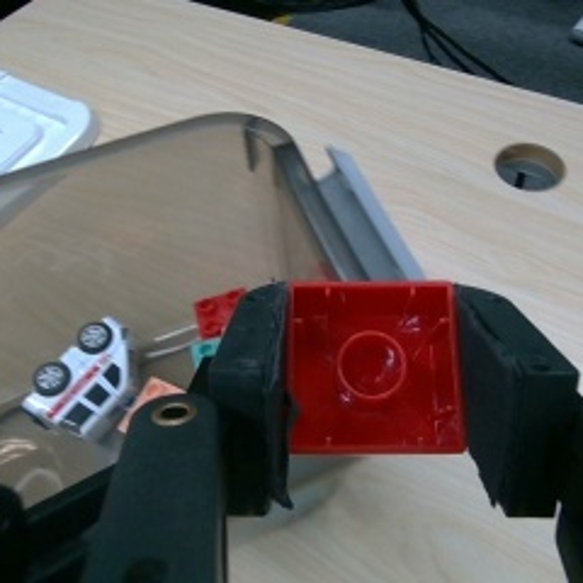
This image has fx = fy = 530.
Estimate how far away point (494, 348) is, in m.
0.080
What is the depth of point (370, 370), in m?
0.099
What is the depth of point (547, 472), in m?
0.076
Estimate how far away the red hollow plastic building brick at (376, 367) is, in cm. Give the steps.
Actual size ~ 3.2 cm
Edges: (376, 282), (376, 453)
Apparent size = 453 - 282 = 171 px
Distance = focal length * actual size / apparent size = 530 * 3.2 / 171 = 9.9 cm
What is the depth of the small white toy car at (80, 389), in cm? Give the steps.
Actual size ~ 5.6 cm
Edges: (54, 425), (126, 330)
Apparent size = sqrt((126 - 54)**2 + (425 - 330)**2) = 119 px
Distance = focal length * actual size / apparent size = 530 * 5.6 / 119 = 24.9 cm
